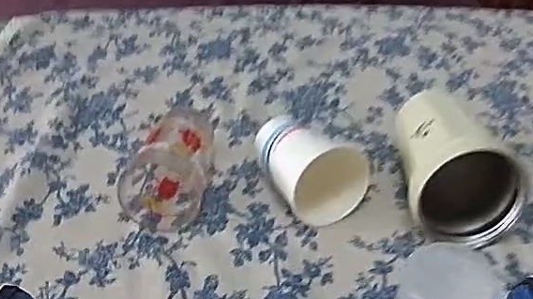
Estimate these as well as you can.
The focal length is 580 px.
How far does the paper cup at 318,175 extend at its longest? In m, please. Leave out the unit. 0.094
distance camera the paper cup at 318,175
In m, please. Leave out the unit. 0.436
Would you say the paper cup at 318,175 is wider than 0.1m? Answer yes or no. no
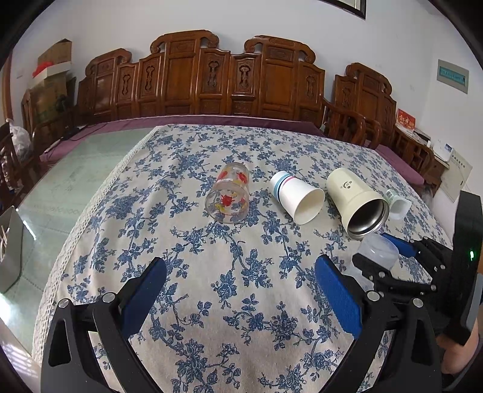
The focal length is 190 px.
distance camera the small white plastic cup at 400,206
In m, please. Leave out the unit. 0.318
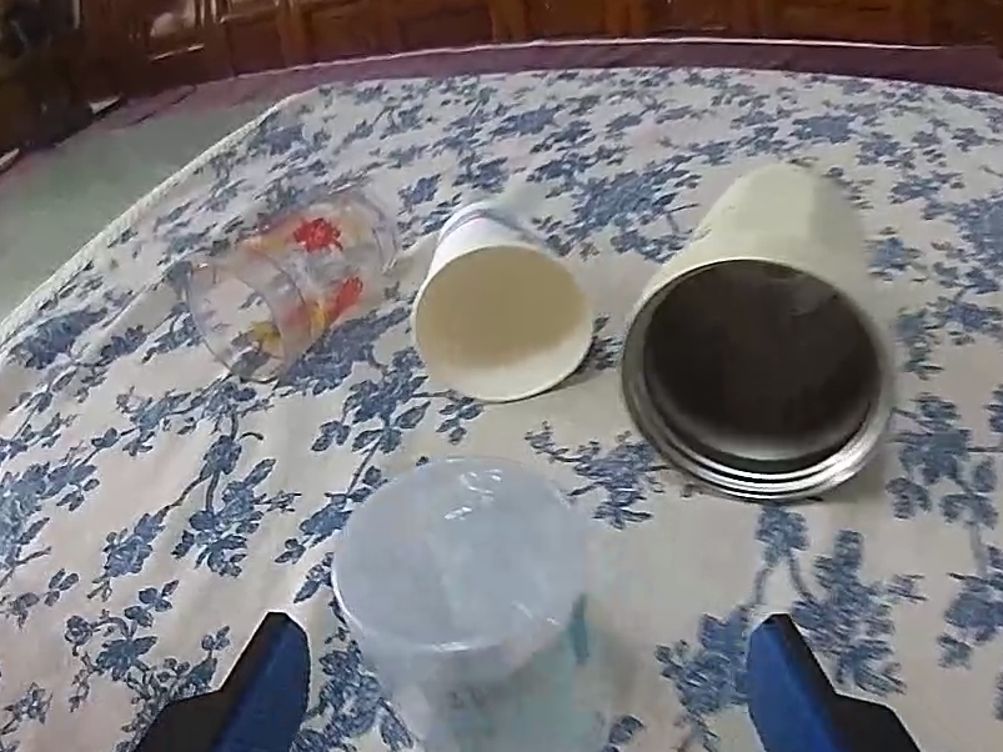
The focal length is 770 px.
distance camera the white paper cup at 501,317
In m, please. Leave out the unit. 0.305
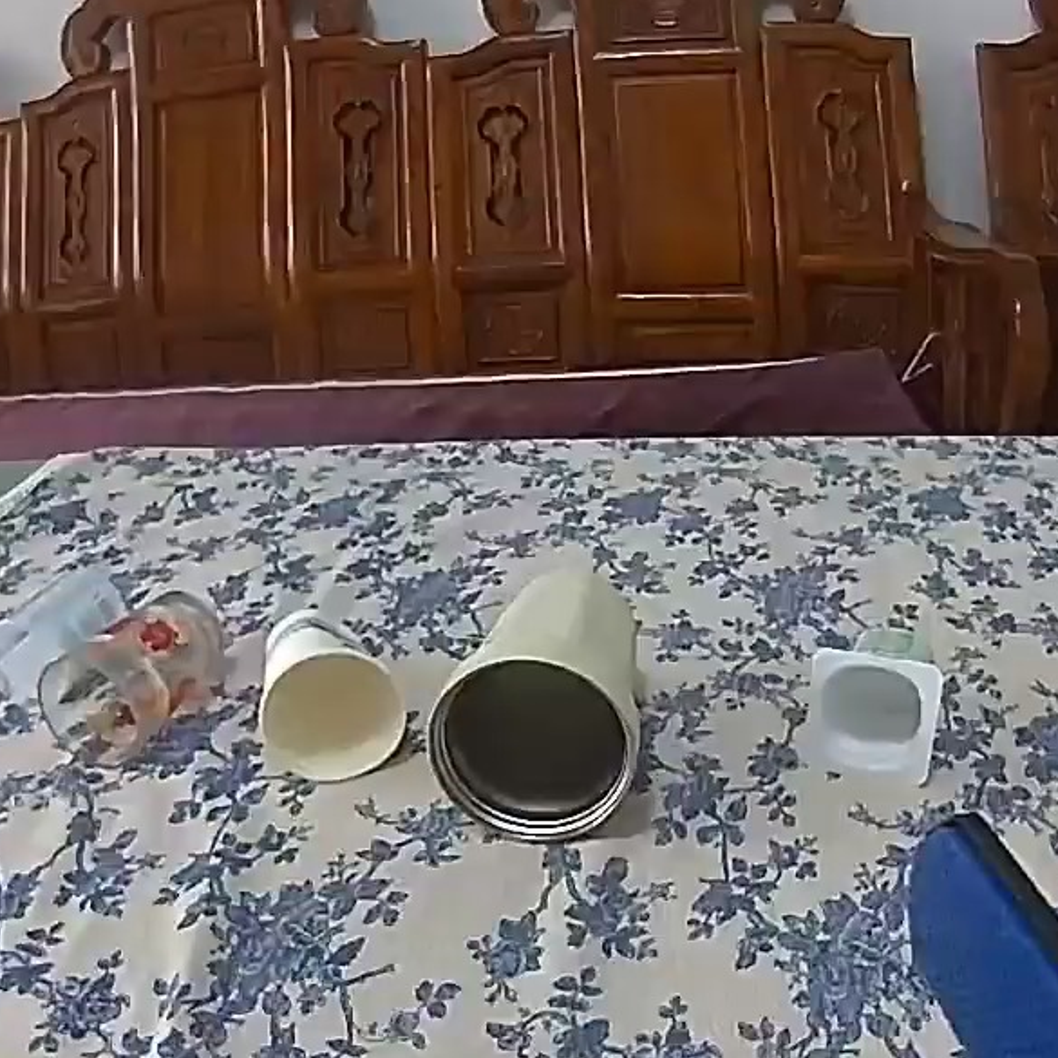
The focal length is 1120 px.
distance camera the white paper cup at 328,700
In m, please. Leave out the unit. 0.530
